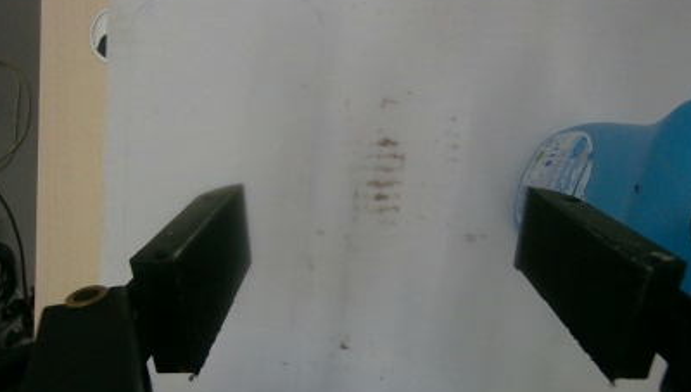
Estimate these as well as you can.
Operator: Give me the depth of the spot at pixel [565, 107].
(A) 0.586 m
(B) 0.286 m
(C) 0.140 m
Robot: B
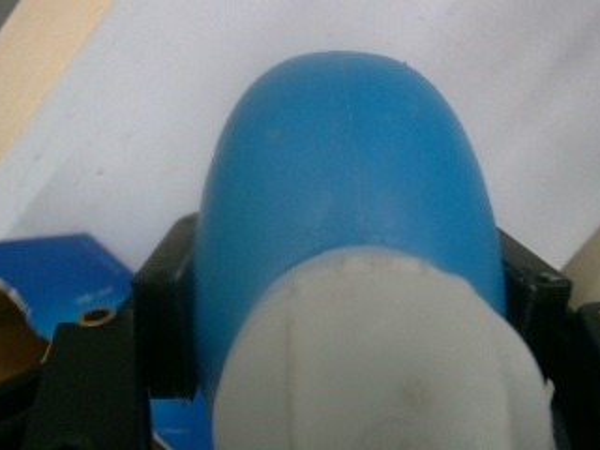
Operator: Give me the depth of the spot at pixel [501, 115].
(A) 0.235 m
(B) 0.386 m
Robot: B
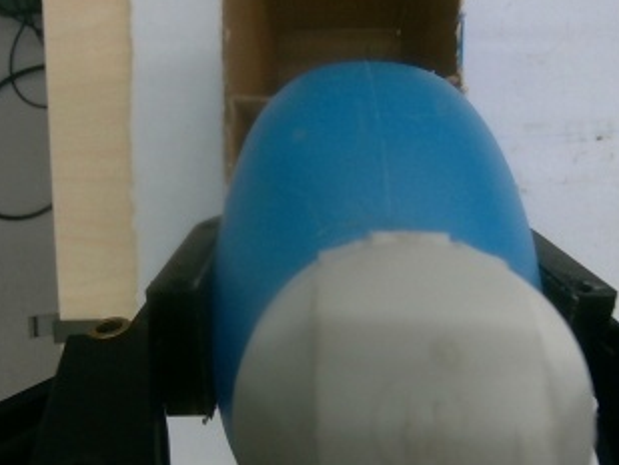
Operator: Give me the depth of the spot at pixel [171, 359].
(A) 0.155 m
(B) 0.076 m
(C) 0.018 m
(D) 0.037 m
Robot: B
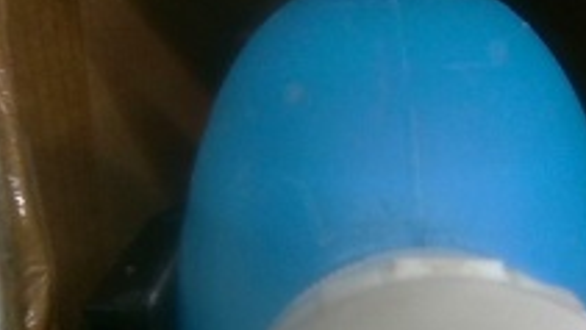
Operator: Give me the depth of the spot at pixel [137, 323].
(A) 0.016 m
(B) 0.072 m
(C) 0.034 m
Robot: B
